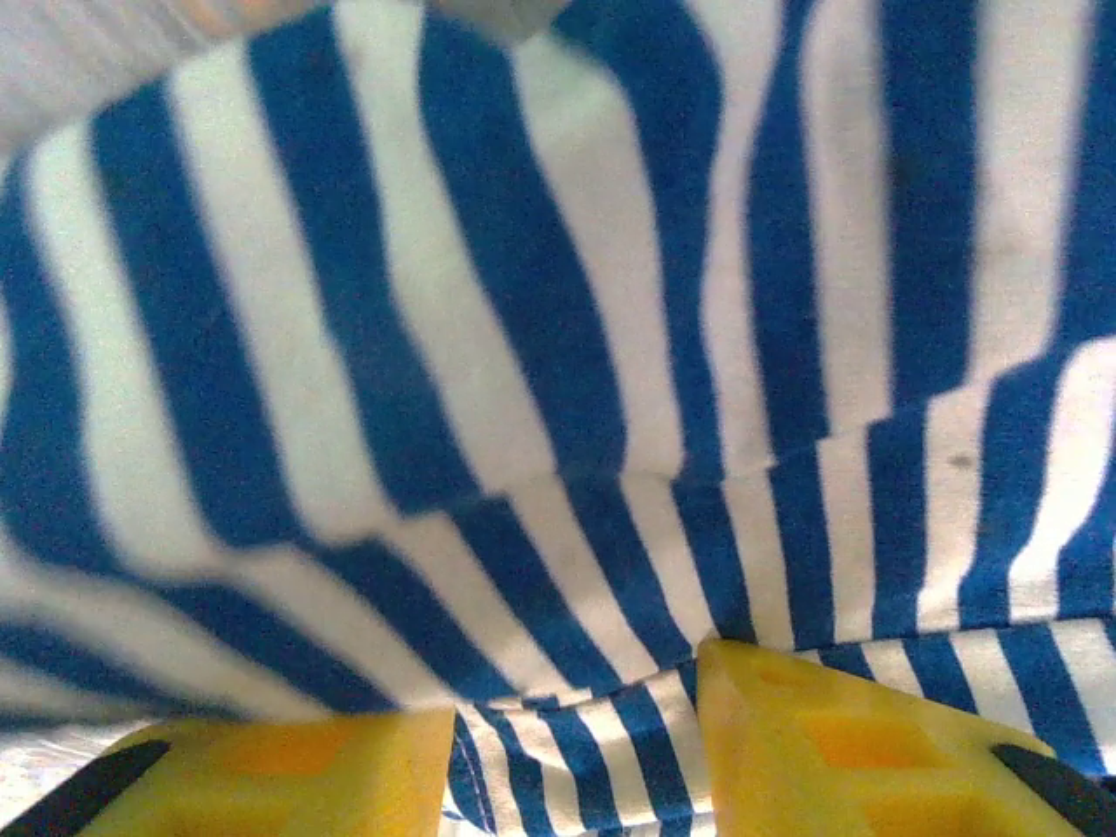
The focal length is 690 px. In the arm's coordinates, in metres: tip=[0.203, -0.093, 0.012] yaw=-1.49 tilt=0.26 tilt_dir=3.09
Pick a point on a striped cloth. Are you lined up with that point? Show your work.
Striped cloth: at (447, 367)
Where the gripper would land: (576, 677)
Offset right in the picture ≈ -0.012 m
Offset up in the picture ≈ 0.051 m
Picture right, in the arm's axes = (cos(yaw), sin(yaw)) = (cos(-1.49), sin(-1.49)) = (0.081, -0.997)
Picture up, in the arm's axes = (-sin(yaw), cos(yaw)) = (0.997, 0.081)
Move = offset right × picture right + offset up × picture up = -0.012 × (0.081, -0.997) + 0.051 × (0.997, 0.081) = (0.050, 0.016) m
Target = tip + move = (0.203, -0.093) + (0.050, 0.016) = (0.253, -0.077) m
Length of the move = √(0.050² + 0.016²) = 0.052 m
Lined up (within 0.02 m)? 0.052 ≥ 0.02, so no
